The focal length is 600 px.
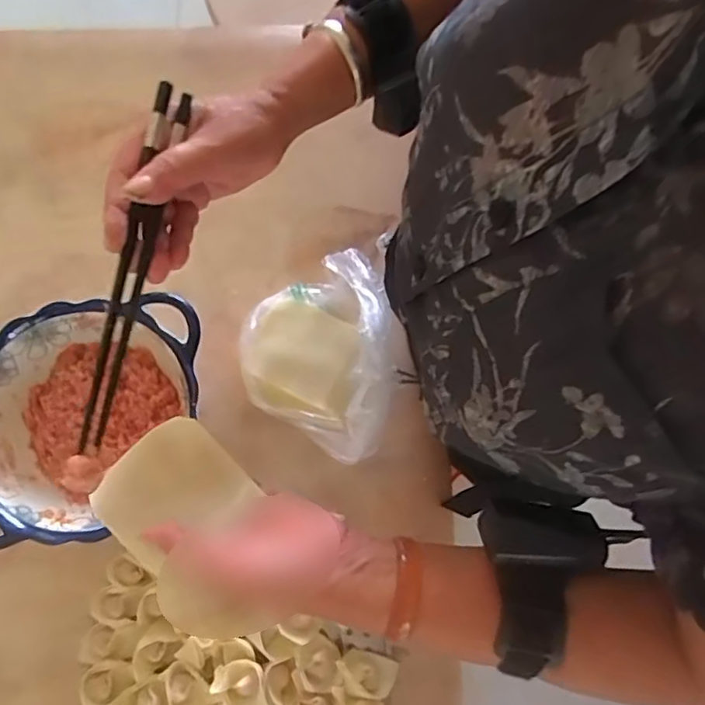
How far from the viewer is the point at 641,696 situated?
32.9cm

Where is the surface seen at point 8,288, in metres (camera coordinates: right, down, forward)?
(-0.341, -0.064, 0.590)

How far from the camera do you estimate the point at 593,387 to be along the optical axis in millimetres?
235

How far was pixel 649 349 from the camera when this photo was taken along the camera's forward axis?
0.219m

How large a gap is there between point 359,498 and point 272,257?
0.831 ft

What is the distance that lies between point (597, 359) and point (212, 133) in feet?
0.838

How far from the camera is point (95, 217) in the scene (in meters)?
0.605

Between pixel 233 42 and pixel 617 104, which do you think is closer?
pixel 617 104

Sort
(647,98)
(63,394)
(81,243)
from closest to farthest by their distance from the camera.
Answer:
(647,98)
(63,394)
(81,243)

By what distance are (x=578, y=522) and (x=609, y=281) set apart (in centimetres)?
18.0

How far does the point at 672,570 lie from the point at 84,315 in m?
0.473

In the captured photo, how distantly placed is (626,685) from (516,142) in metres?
0.298

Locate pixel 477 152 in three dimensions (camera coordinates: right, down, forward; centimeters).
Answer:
(5.6, -8.9, 26.6)

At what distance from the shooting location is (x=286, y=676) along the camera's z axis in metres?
0.515

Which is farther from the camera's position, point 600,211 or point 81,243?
point 81,243

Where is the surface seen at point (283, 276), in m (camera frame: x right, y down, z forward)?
(-0.070, -0.078, 0.603)

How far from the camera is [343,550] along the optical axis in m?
0.367

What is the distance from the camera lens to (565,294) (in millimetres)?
242

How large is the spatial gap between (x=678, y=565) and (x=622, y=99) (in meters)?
0.204

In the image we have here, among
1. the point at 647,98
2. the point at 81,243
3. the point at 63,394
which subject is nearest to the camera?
the point at 647,98

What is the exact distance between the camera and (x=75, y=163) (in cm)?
61.6

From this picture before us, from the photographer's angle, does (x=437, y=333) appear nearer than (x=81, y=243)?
Yes

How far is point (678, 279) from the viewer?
0.678 ft
